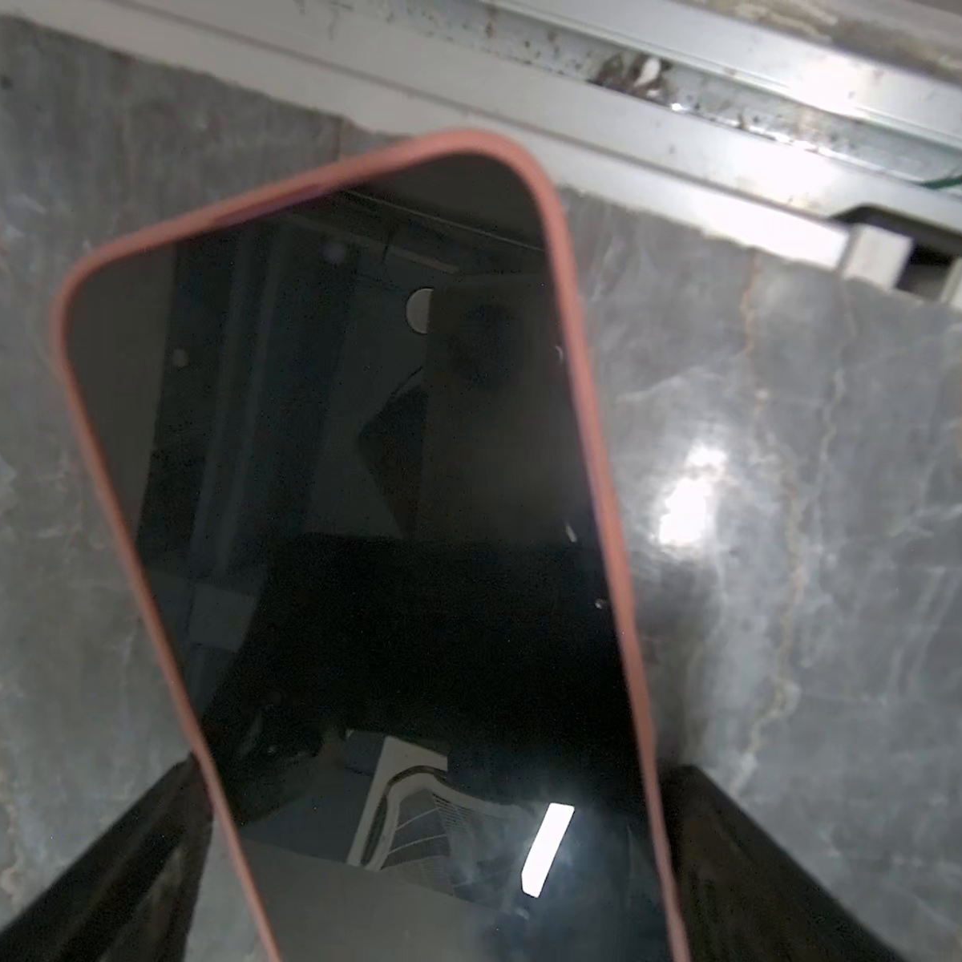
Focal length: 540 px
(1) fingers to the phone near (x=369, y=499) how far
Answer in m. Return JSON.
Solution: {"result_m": 0.050}
